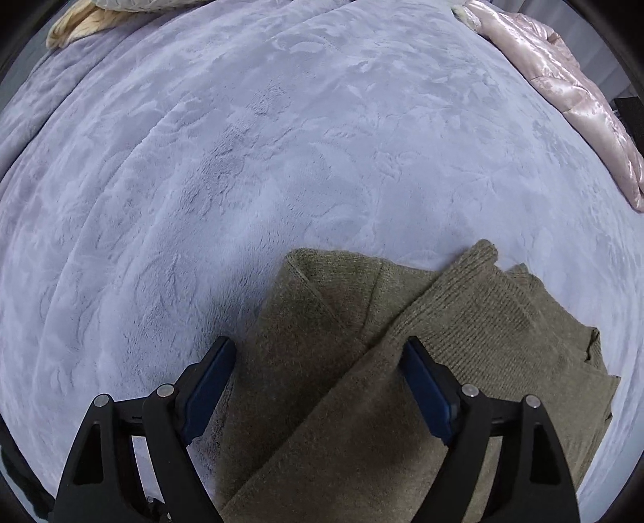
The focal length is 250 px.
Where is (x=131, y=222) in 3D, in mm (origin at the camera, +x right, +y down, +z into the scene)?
(-103, -29, 108)

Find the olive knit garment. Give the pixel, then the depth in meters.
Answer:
(402,381), 0.100 meters

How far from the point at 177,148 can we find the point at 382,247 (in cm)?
12.7

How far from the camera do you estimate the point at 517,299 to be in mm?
109

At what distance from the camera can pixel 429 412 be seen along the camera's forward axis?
0.235ft

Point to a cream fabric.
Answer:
[76, 24]

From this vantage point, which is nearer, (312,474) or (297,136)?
(312,474)

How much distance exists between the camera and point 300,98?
12.9 cm

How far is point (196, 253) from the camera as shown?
113 mm

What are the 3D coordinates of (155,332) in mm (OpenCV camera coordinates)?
(-83, 30, 107)

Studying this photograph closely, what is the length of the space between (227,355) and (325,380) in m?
0.044

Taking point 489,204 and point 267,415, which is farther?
point 489,204

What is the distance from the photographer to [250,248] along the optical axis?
0.116 meters

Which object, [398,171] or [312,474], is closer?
[312,474]

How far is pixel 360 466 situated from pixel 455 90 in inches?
10.48

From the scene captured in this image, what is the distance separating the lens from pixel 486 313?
110 mm

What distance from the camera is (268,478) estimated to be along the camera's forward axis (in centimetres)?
8.3

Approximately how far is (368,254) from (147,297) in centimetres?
11.6

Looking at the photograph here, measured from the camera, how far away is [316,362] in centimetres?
10.3
